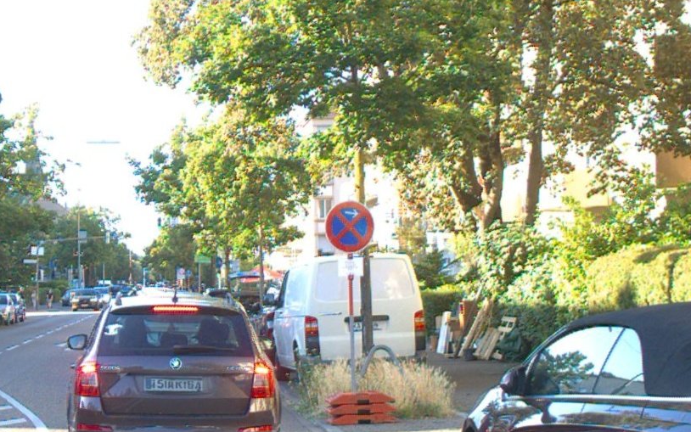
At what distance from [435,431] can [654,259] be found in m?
5.62

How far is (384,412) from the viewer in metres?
16.0

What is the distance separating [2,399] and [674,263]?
912 cm

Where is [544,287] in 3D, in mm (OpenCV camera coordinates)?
(3463, 1200, 24628)

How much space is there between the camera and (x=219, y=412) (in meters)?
10.1

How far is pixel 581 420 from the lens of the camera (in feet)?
21.3

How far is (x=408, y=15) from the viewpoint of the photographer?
2046 centimetres

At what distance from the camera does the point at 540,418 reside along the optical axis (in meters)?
6.98

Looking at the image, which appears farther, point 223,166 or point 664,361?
point 223,166

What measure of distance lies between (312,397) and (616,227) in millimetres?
6578

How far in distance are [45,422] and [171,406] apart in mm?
6112

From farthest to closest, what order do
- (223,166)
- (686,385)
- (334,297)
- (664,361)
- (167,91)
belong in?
1. (223,166)
2. (167,91)
3. (334,297)
4. (664,361)
5. (686,385)

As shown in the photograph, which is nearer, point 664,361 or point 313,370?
point 664,361

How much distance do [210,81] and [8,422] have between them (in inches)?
193

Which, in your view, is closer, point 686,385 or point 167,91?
point 686,385

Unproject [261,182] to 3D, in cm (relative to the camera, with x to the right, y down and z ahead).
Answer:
(-227, -86, 3677)

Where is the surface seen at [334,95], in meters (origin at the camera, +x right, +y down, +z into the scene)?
(-0.15, -1.41, 17.07)

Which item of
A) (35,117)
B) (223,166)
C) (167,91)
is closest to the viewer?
(167,91)

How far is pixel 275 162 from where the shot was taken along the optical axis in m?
35.8

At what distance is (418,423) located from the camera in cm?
1581

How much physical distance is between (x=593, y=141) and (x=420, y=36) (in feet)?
36.1

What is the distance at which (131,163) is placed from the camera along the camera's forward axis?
6779 centimetres

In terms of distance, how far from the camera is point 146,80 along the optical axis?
26576 mm
